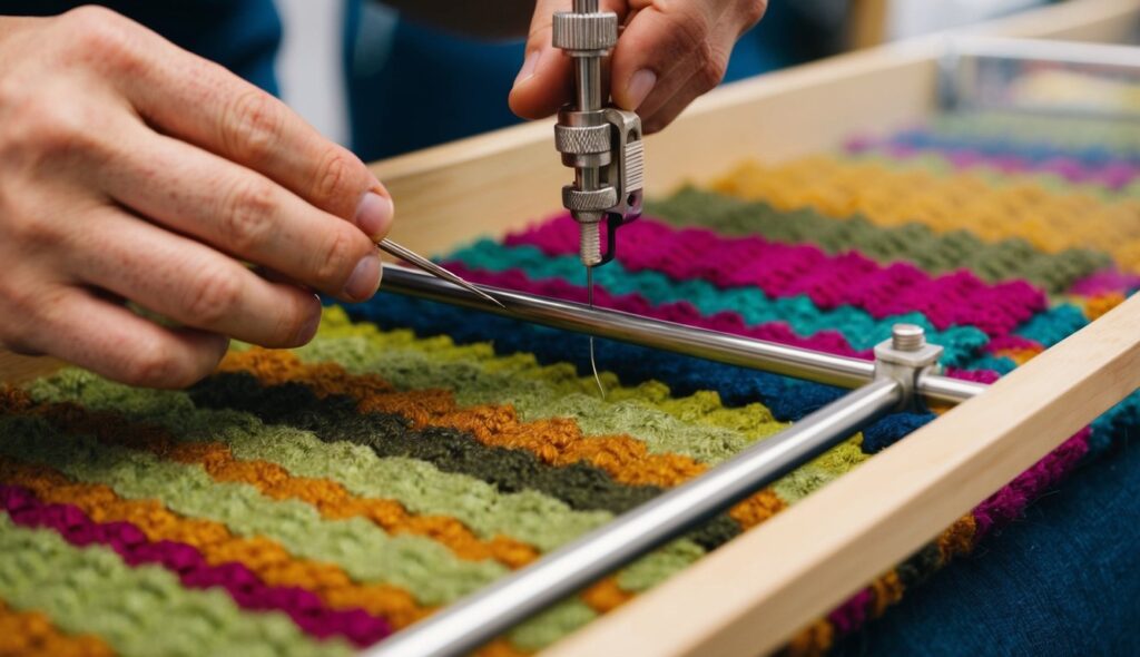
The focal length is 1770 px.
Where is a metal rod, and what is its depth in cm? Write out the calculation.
Position in the image: (672, 336)
Endpoints: (385, 277), (974, 395)
Span in pixels = √((974 - 385)² + (395 - 277)²) = 601 px
True span ≈ 22.2 cm
Depth = focal length × true span / span in pixels = 1770 × 22.2 / 601 = 65.4 cm
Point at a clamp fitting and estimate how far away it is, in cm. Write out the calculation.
Position in the image: (906, 361)
Endpoints: (904, 324), (910, 410)
Span in pixels = √((910 - 904)² + (410 - 324)²) = 86 px
True span ≈ 3.0 cm
Depth = focal length × true span / span in pixels = 1770 × 3.0 / 86 = 61.7 cm
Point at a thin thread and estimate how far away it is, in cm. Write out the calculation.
Position in the image: (591, 337)
Endpoints: (587, 267), (603, 401)
Span in pixels = √((603 - 587)² + (401 - 267)²) = 135 px
True span ≈ 5.1 cm
Depth = focal length × true span / span in pixels = 1770 × 5.1 / 135 = 66.9 cm
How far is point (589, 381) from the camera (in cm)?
68.5
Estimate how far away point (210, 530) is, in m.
0.561
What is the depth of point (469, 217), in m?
0.910
